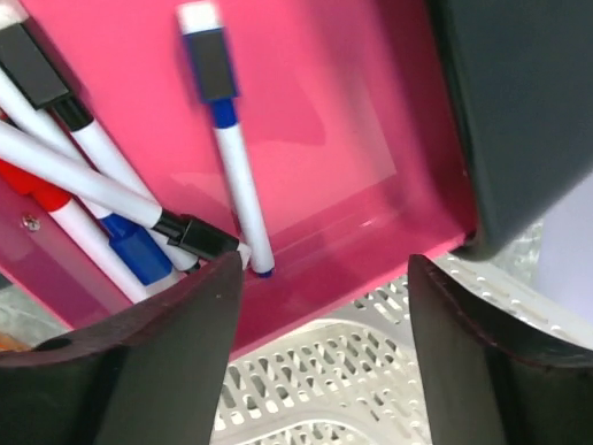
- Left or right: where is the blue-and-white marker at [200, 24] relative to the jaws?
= left
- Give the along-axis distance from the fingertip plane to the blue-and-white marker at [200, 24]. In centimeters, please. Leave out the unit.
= 4.8
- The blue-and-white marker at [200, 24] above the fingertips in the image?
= yes
